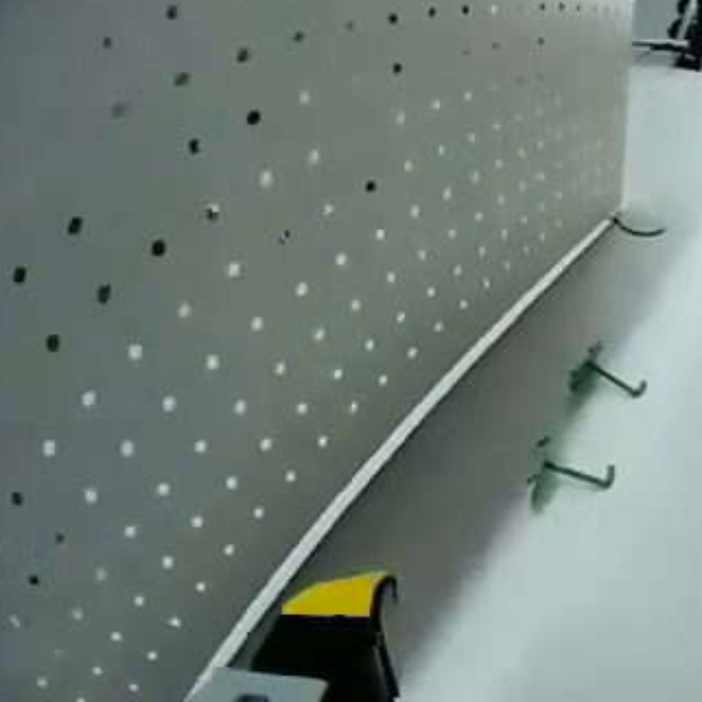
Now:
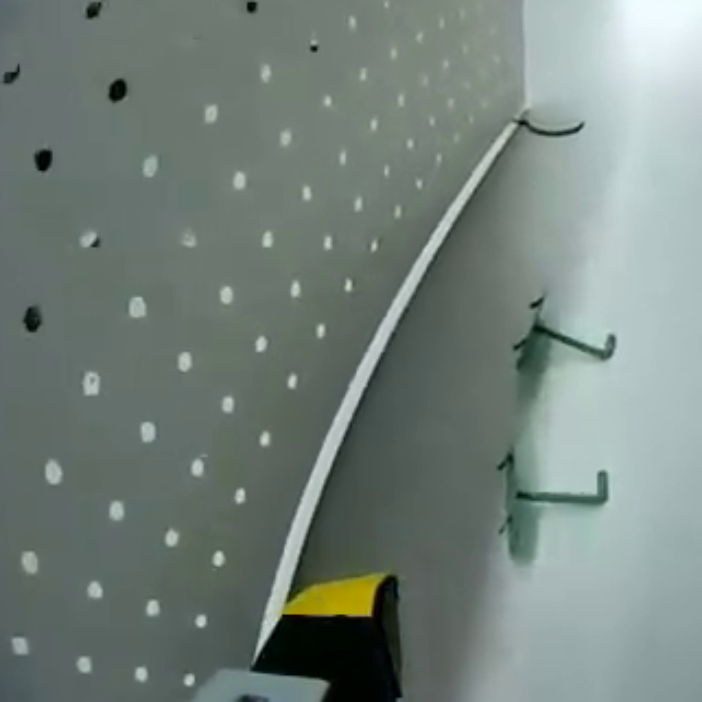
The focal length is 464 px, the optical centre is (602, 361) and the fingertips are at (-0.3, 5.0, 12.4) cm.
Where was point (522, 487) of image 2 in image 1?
[550, 460]
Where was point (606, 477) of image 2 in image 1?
[614, 470]
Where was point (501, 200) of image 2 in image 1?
[580, 285]
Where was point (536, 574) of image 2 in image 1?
[546, 520]
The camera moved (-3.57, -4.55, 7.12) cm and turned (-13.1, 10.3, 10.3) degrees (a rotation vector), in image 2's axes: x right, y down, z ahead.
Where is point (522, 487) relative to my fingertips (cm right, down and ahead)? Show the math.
In image 1: (550, 460)
Lens distortion: small
With the camera's turn undone = (550, 460) rotated by (13.1, -10.3, -10.3) degrees = (475, 370)
Shift in y = 370 - 487 = -117 px
Pixels from centre = 370 - 361 = 9 px
Depth = (focal length * move down - pixels from centre * move ahead) / shift = (464 * (-4.55) - 9 * 7.12) / (-117) = (-2111.2 - 64.08) / (-117) = -2175.28 / (-117) = 18.6 cm
Right of the camera ~ -3.3 cm
Down from the camera ~ 5.2 cm
From the fingertips = (right, down, depth) - fingertips = (-3.3, 5.2, 18.6) - (-0.3, 5.0, 12.4) = (-3.0, 0.2, 6.2) cm
Would the fingertips close on that exact spot? no
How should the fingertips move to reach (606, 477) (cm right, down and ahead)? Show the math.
In image 1: (614, 470)
Lens distortion: small
With the camera's turn undone = (614, 470) rotated by (13.1, -10.3, -10.3) degrees = (541, 366)
Shift in y = 366 - 477 = -111 px
Pixels from centre = 366 - 361 = 5 px
Depth = (focal length * move down - pixels from centre * move ahead) / shift = (464 * (-4.55) - 5 * 7.12) / (-111) = (-2111.2 - 35.6) / (-111) = -2146.8 / (-111) = 19.3 cm
Right of the camera ~ 0.2 cm
Down from the camera ~ 5.0 cm
From the fingertips = (right, down, depth) - fingertips = (0.2, 5.0, 19.3) - (-0.3, 5.0, 12.4) = (0.5, 0.0, 6.9) cm
Would the fingertips close on that exact spot? no
